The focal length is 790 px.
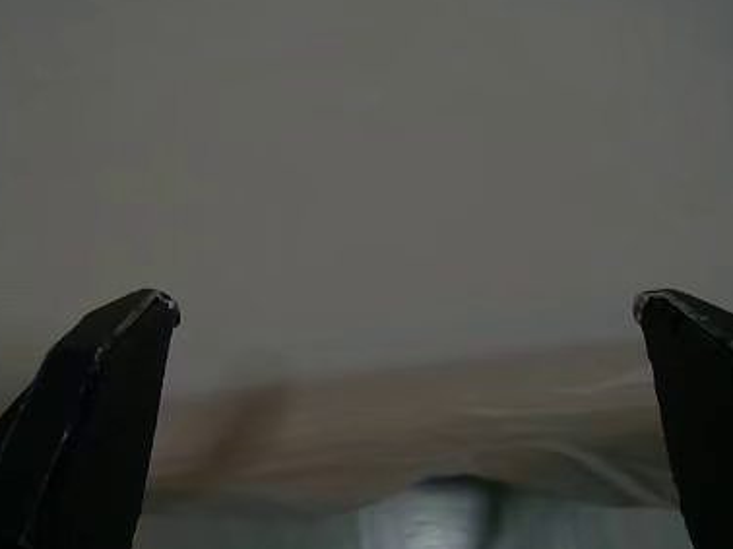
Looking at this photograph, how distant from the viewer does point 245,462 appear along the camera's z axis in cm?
26.9

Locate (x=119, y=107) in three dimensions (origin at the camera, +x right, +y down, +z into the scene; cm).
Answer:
(-9.1, -6.1, 28.5)

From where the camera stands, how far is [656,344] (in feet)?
0.360

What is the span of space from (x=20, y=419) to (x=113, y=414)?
0.039 ft

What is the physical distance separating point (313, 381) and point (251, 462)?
0.036m

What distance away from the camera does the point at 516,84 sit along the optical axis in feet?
0.990

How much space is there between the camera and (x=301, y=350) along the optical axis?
0.262 meters

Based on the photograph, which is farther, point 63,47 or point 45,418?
point 63,47

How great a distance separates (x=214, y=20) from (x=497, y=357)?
6.62 inches

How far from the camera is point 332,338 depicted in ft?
0.866

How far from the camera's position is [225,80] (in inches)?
11.54

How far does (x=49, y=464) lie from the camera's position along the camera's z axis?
0.072 m

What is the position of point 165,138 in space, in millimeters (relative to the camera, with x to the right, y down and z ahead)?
(-72, -49, 281)

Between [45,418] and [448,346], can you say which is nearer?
[45,418]

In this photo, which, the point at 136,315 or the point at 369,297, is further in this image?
the point at 369,297

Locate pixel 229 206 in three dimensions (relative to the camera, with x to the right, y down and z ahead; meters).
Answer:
(-0.047, -0.024, 0.273)

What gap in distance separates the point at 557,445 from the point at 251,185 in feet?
0.483

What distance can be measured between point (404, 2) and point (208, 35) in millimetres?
79

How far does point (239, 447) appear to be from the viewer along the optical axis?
266 millimetres

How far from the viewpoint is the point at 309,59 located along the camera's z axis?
0.300 metres
